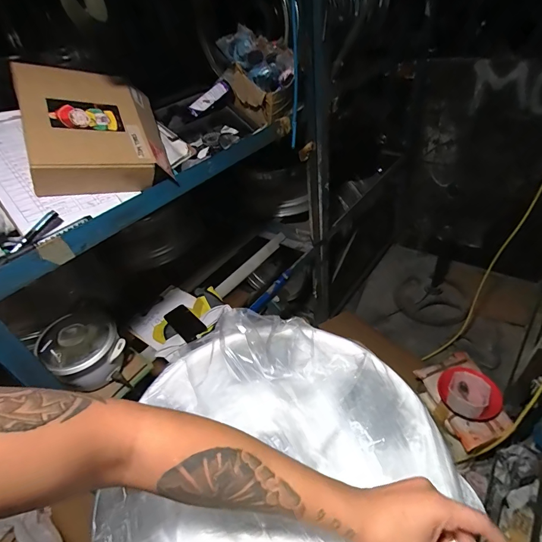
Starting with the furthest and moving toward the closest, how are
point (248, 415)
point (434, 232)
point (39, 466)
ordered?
1. point (434, 232)
2. point (248, 415)
3. point (39, 466)

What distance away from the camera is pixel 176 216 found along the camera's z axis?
61.19 inches

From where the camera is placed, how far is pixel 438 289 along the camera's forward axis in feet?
6.956

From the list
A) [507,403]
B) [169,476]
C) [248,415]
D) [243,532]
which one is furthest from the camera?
[507,403]

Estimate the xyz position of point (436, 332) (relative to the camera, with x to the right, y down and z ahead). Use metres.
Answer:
(0.986, 0.366, 2.045)

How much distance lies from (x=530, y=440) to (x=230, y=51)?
1.708 metres

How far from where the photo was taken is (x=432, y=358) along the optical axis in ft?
6.033

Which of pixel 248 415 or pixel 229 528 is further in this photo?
pixel 248 415

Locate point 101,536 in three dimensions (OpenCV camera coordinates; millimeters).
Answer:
(-221, 347, 448)

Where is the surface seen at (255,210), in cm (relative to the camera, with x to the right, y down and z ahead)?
(-7.8, -30.2, 170.4)

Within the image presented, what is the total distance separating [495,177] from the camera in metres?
2.031

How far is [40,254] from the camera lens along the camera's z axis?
1.910ft

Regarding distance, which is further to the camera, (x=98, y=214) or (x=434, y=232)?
(x=434, y=232)

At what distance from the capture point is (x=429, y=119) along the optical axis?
2.001m

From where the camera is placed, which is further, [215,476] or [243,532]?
[243,532]

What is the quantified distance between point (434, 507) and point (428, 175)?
2.195m

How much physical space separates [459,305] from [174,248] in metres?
1.661

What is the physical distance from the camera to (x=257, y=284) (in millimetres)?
2242

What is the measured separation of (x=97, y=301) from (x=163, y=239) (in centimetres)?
43.6

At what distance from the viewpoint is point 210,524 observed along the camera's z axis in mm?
449

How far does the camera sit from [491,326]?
1.951 meters

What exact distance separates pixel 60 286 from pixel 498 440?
1565 mm

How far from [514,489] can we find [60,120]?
1772mm
